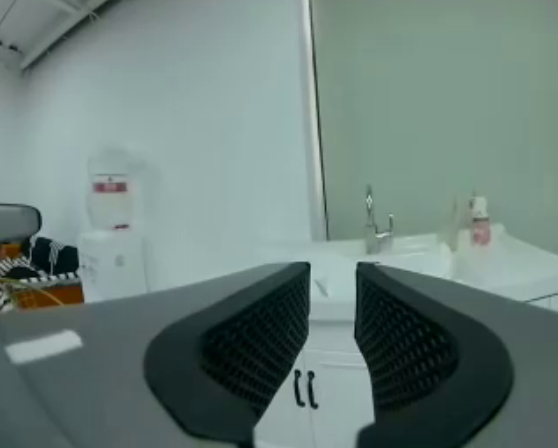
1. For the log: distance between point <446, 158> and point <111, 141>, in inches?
roughly 82.3 inches
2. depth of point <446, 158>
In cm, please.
I'd say 97.8 centimetres.
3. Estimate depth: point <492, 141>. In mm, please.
About 876 millimetres.
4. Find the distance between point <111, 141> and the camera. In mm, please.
Looks like 1736 millimetres.
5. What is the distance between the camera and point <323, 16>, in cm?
Close to 110.8 centimetres.
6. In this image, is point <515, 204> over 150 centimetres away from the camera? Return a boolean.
false
